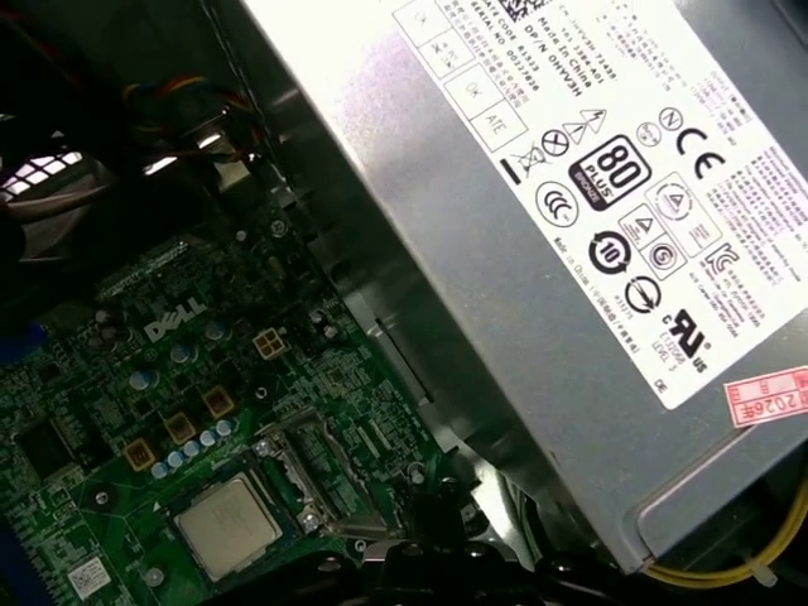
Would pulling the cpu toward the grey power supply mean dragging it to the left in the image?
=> no
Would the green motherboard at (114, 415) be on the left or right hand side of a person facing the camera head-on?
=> right
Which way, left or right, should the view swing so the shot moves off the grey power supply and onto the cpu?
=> left
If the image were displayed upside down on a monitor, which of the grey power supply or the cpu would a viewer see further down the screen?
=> the grey power supply
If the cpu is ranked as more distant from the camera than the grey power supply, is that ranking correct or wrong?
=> correct
